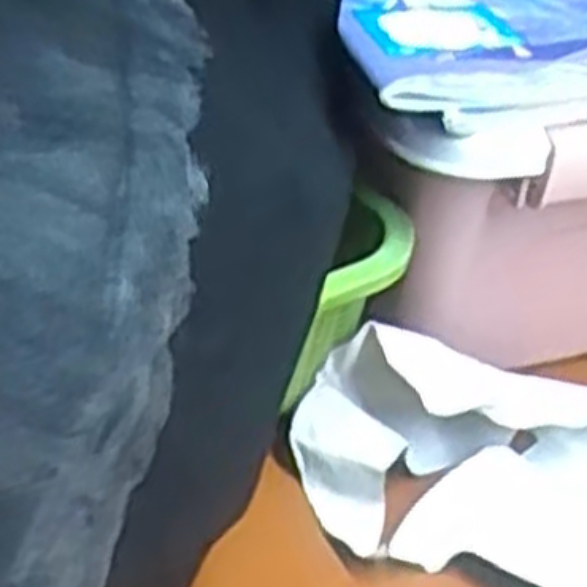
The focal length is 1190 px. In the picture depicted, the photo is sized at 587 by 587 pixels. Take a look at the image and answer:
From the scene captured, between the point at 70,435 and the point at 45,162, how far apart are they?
90mm

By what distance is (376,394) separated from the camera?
21.52 inches

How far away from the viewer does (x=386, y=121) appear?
478mm

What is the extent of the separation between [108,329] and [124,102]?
0.291 ft

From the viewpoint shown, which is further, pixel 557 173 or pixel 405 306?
pixel 405 306

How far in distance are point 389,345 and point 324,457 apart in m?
0.060

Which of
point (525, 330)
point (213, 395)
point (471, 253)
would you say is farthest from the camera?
point (525, 330)

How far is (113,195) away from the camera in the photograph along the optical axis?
0.401 meters

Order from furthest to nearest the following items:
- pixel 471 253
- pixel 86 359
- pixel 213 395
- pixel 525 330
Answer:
pixel 525 330, pixel 471 253, pixel 213 395, pixel 86 359

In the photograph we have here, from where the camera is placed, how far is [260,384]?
0.450m

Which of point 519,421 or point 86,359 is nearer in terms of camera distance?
point 86,359

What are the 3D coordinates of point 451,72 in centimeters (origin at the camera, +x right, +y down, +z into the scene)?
(6.2, -8.7, 46.2)

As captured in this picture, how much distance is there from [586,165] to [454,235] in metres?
0.064

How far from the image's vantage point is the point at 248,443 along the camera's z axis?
0.452m

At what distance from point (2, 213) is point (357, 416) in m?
0.218

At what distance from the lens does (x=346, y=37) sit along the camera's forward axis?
18.60 inches

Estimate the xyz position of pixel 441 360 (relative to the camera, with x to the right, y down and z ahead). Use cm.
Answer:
(6.6, 3.0, 53.2)

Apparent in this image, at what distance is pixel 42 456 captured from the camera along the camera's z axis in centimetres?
36.9

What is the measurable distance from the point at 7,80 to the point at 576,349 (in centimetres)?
33.9

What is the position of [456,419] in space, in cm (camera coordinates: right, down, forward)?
(7.4, 5.7, 54.6)

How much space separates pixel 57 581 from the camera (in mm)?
382

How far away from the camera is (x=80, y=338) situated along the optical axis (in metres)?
0.378

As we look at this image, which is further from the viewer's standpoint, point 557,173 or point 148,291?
point 557,173
